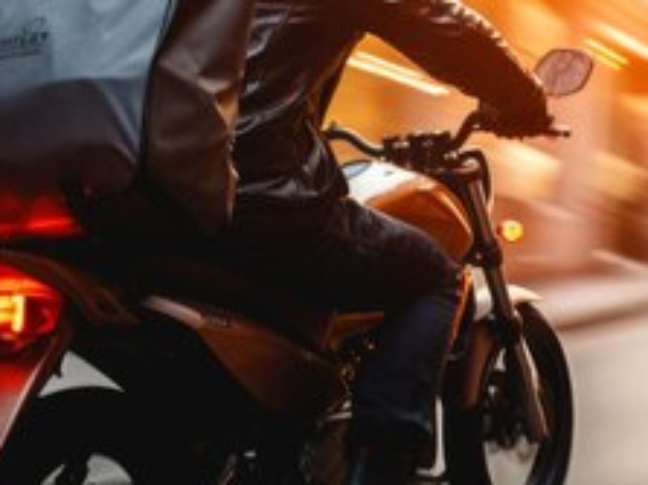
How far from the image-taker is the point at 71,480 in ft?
7.25

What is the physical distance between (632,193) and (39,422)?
2010 cm

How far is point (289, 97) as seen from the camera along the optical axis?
8.15 feet

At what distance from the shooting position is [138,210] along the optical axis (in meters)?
2.06

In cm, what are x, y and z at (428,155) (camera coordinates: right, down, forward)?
(29, -25, 343)

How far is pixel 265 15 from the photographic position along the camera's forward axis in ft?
8.14

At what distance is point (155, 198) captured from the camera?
200cm

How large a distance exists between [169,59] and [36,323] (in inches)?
20.5

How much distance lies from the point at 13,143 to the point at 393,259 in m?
1.05

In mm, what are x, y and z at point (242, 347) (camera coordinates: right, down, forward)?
(-165, 213, 2472)

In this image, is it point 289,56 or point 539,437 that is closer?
point 289,56

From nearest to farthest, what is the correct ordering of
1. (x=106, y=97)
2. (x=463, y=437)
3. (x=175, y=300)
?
1. (x=106, y=97)
2. (x=175, y=300)
3. (x=463, y=437)

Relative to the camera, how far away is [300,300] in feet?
8.88

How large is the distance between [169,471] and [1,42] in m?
0.88

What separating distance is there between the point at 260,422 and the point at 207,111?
0.83 metres

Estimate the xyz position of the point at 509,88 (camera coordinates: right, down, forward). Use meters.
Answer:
(0.47, -0.39, 3.07)

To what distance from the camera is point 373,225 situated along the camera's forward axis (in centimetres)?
274

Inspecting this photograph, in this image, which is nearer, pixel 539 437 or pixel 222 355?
pixel 222 355

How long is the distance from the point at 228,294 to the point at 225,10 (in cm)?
65

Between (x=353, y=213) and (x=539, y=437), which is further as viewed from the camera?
(x=539, y=437)

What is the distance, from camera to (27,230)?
210 cm

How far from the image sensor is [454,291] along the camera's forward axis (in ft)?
9.84

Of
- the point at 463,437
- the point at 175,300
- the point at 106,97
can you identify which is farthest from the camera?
the point at 463,437
